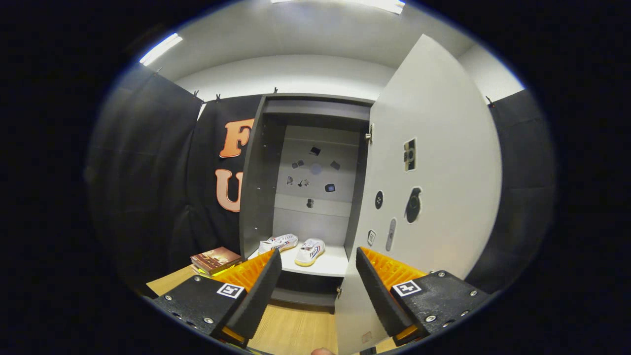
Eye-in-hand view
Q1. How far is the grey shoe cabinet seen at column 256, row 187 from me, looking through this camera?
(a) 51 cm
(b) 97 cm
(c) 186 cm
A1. a

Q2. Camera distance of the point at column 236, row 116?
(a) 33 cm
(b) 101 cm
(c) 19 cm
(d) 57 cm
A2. b

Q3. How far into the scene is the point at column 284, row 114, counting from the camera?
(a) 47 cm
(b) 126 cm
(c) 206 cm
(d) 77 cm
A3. a

